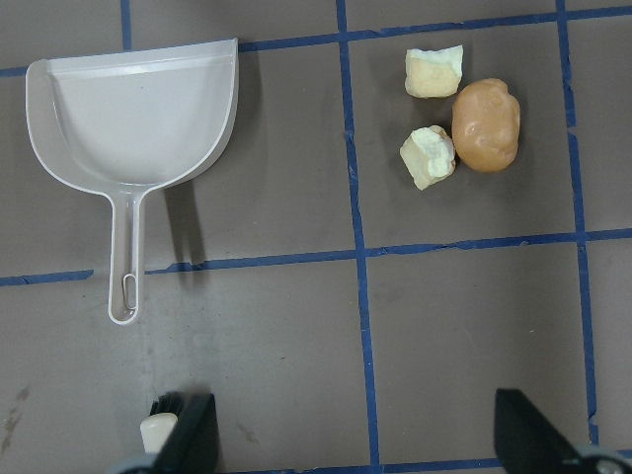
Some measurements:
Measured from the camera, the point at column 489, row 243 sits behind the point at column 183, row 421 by 37.0 centimeters.
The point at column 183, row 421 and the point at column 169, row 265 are 40.9 centimeters apart.
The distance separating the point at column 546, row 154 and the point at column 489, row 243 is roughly 11.4 centimeters.
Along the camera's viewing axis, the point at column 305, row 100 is 50.5 centimeters out.
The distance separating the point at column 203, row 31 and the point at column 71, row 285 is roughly 32.5 centimeters.
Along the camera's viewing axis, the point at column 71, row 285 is 51.9 centimeters out.
